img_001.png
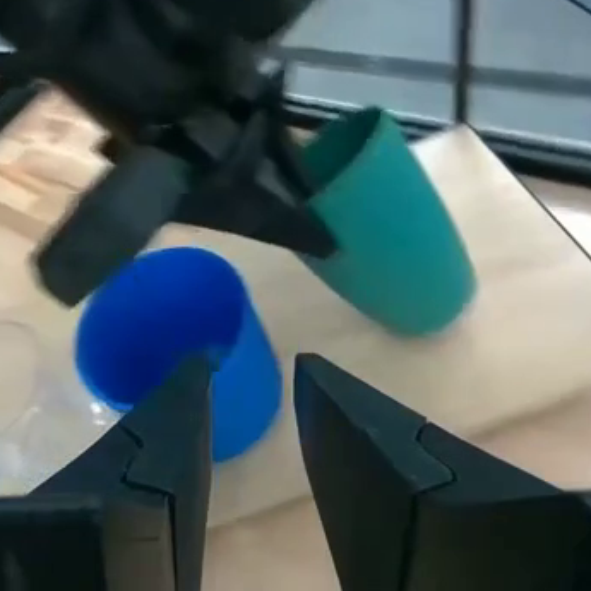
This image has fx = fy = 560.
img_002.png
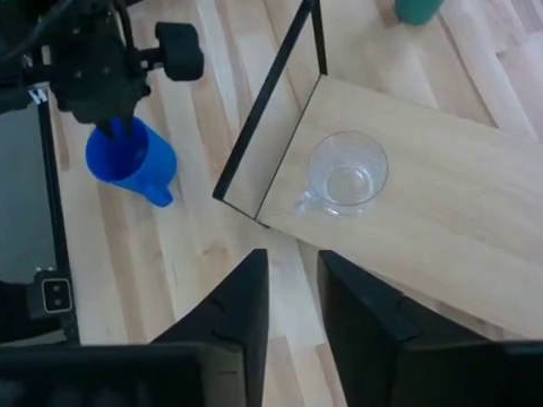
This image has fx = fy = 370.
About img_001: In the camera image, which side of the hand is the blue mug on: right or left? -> left
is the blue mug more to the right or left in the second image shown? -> left
